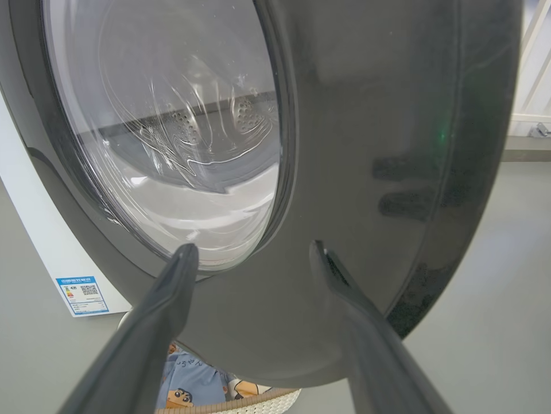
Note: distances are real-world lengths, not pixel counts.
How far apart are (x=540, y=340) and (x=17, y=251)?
4.178 ft

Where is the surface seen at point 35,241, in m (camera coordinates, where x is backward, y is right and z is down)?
(-0.427, -0.381, 0.056)

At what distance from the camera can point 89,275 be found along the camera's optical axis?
48.8cm

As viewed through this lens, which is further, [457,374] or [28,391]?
[457,374]

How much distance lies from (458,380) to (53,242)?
752mm

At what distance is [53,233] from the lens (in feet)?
1.399

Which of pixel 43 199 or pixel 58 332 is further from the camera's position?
pixel 58 332

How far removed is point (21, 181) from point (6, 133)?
0.071m

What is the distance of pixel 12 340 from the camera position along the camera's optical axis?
1.666ft

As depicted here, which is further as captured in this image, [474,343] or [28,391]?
[474,343]

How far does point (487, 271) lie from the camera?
0.794m

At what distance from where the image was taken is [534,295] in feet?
2.388

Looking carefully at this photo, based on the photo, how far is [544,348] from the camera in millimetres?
601

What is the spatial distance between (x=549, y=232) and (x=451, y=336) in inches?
28.15

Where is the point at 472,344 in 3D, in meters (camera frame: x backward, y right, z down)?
(-0.600, 0.410, 0.286)

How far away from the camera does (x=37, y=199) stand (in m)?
0.391

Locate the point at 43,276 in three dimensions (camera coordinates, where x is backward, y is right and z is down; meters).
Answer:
(-0.641, -0.551, 0.166)

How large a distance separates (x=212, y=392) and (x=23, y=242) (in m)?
0.703

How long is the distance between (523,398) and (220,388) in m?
0.543

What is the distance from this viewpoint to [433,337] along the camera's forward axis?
1.989 ft

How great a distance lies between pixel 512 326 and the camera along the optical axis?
0.644 m
